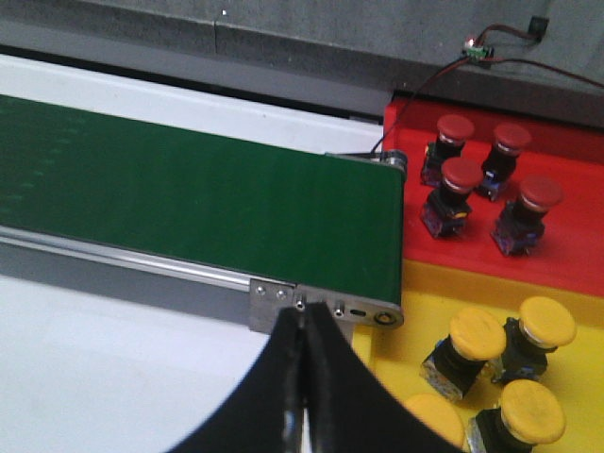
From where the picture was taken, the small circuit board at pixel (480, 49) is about 20.5 inches away.
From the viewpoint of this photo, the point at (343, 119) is 23.6 inches away.
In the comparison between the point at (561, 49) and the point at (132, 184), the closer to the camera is the point at (132, 184).
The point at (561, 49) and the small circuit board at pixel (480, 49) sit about 5.1 inches from each other.
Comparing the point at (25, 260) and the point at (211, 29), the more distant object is the point at (211, 29).
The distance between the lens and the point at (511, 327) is 14.1 inches.
